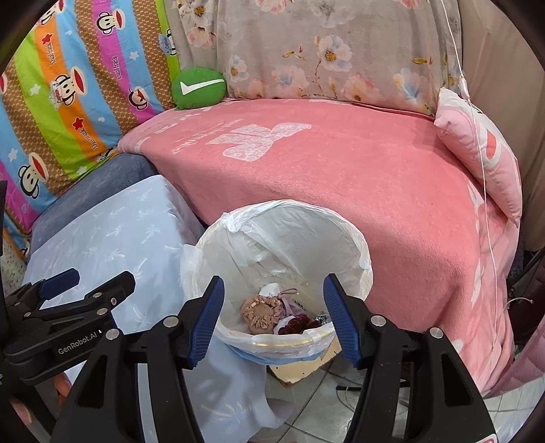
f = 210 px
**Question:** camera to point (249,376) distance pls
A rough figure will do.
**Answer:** 19 cm

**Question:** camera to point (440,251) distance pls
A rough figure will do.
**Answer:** 23 cm

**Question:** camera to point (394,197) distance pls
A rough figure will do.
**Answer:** 31 cm

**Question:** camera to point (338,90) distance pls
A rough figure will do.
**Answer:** 76 cm

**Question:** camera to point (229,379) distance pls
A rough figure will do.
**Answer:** 18 cm

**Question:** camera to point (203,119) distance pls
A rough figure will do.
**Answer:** 79 cm

